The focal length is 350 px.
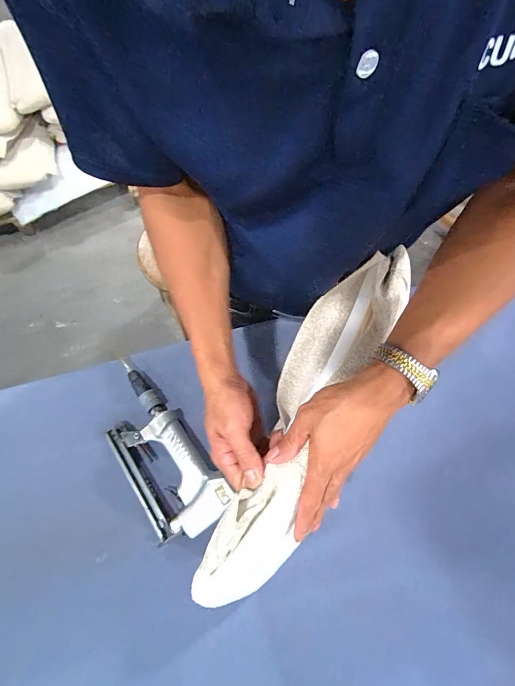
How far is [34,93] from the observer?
4.714 ft

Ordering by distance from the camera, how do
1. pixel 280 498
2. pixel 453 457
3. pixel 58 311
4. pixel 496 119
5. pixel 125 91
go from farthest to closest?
pixel 58 311, pixel 453 457, pixel 280 498, pixel 125 91, pixel 496 119

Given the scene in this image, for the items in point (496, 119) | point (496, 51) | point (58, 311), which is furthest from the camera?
point (58, 311)

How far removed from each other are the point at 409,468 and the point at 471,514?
10.0 cm

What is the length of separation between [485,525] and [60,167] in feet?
5.884

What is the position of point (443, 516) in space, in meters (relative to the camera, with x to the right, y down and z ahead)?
(0.268, 0.250, 0.511)

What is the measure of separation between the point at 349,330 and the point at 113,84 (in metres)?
0.302

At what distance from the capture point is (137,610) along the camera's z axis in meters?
0.466

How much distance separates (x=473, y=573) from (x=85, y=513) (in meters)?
0.548

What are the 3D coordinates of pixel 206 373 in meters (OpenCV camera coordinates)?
(-0.055, 0.033, 0.382)

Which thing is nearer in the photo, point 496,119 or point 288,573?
point 496,119

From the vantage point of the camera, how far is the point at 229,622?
1.512 ft

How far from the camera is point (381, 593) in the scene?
476 millimetres

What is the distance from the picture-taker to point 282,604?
46.8 centimetres

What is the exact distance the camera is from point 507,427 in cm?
56.0

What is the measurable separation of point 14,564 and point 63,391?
25.2 cm

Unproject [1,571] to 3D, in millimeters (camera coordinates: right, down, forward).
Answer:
(-358, 320, 495)

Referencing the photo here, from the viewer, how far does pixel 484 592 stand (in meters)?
0.473

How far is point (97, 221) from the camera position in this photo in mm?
1520

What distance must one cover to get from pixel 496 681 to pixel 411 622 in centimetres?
11.0

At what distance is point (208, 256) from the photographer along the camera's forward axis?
396 mm

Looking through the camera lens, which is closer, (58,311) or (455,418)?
(455,418)
